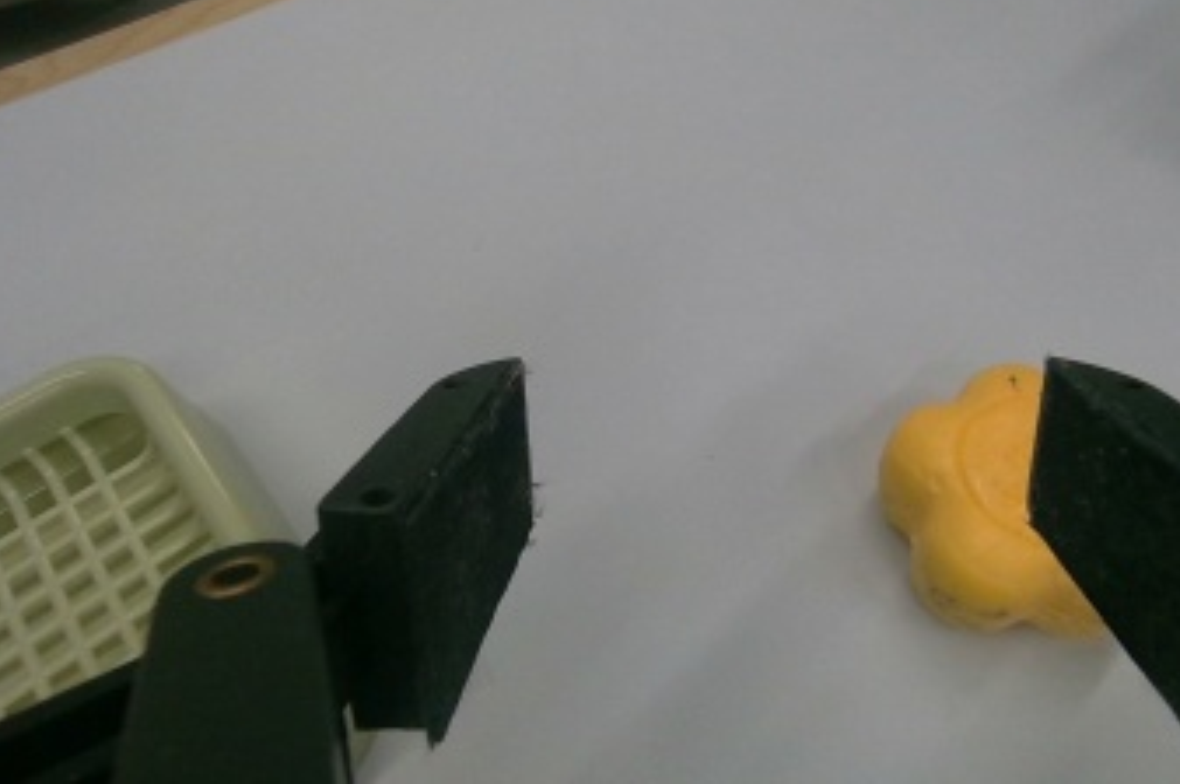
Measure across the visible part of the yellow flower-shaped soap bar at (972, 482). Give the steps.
Actual size ≈ 4.8 cm
Endpoints: (954, 405), (1006, 623)
Size in pixels = √((1006 − 954)² + (623 − 405)²) = 224 px
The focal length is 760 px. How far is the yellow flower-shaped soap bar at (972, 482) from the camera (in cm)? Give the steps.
Depth = focal length × actual size / size in pixels = 760 × 4.8 / 224 = 16.3 cm
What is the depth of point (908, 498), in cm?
17.3
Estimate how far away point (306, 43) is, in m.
0.329
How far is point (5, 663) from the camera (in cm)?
16.3
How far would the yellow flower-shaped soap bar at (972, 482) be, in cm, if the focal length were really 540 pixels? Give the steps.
Depth = focal length × actual size / size in pixels = 540 × 4.8 / 224 = 11.6 cm
